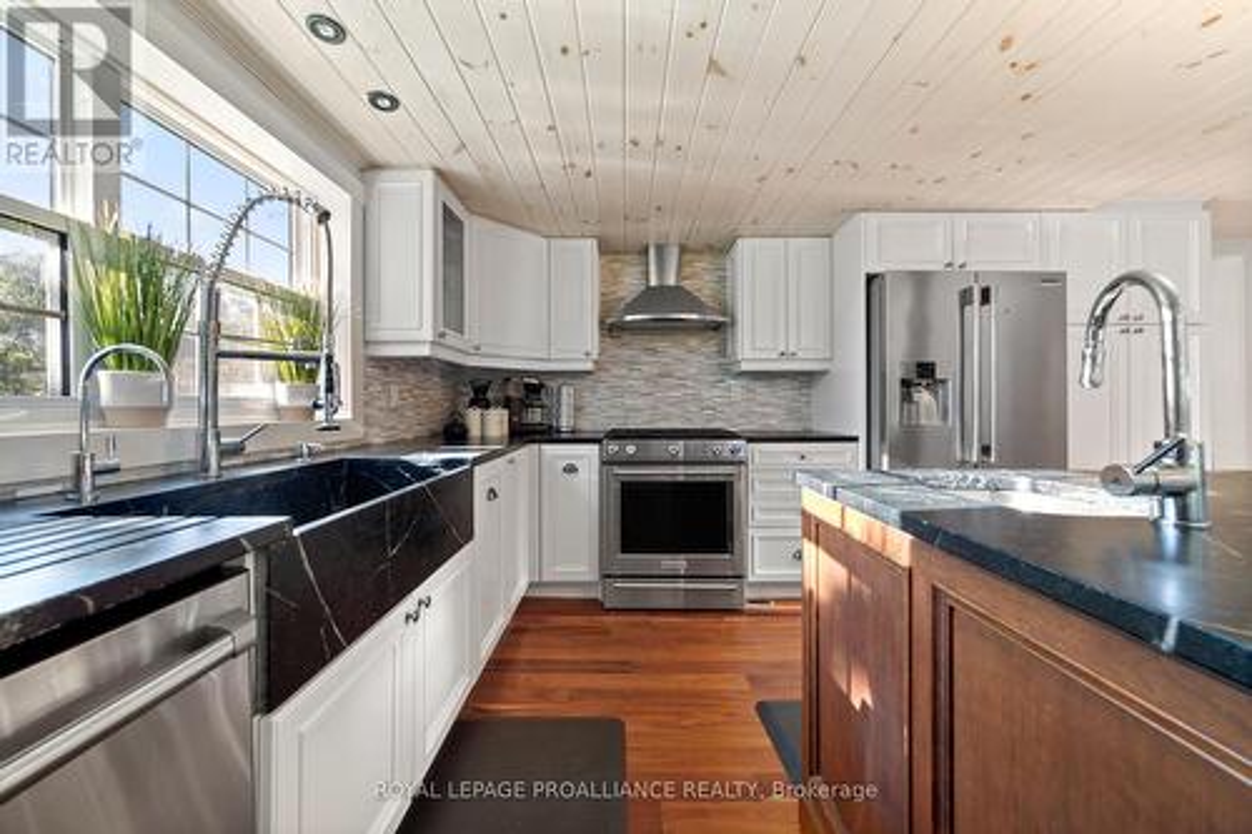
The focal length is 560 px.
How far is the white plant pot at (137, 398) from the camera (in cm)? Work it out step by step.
Edges: (96, 395), (171, 395)
Real size ≈ 17.3 cm
Size in pixels = 171 - 96 = 75 px
Depth = focal length · real size / size in pixels = 560 · 17.3 / 75 = 129.2 cm
